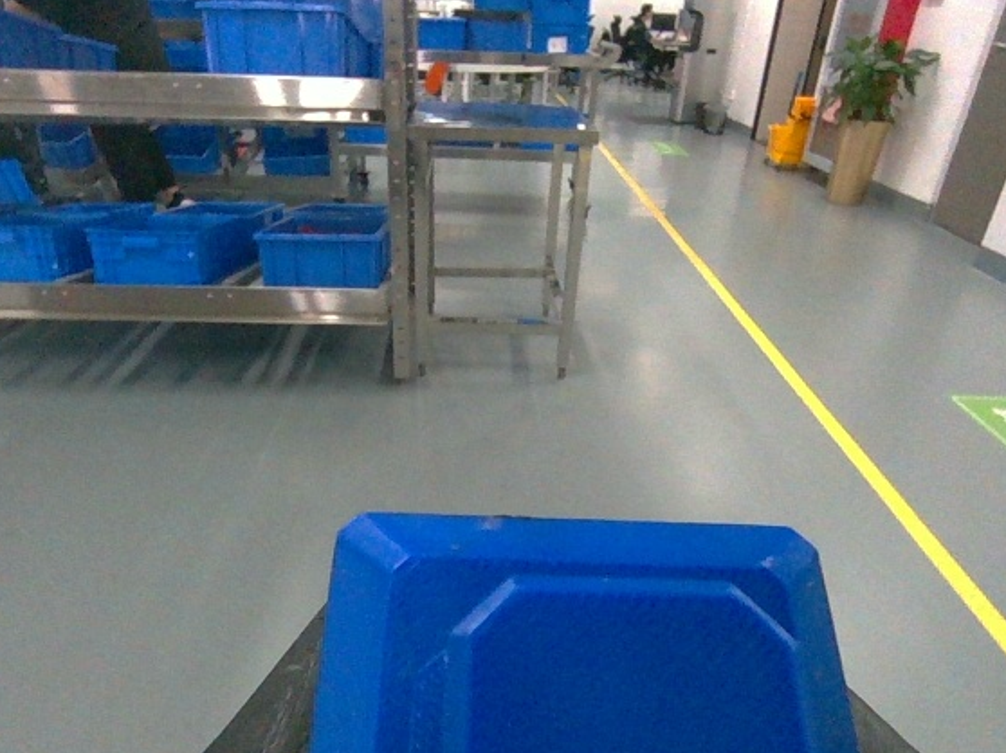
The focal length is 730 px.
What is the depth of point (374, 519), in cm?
7.1
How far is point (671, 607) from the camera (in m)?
0.07
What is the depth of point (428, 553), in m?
0.06
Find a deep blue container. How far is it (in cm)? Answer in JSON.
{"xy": [314, 249], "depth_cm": 205.6}
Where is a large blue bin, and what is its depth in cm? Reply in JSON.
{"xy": [543, 687], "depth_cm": 6.2}
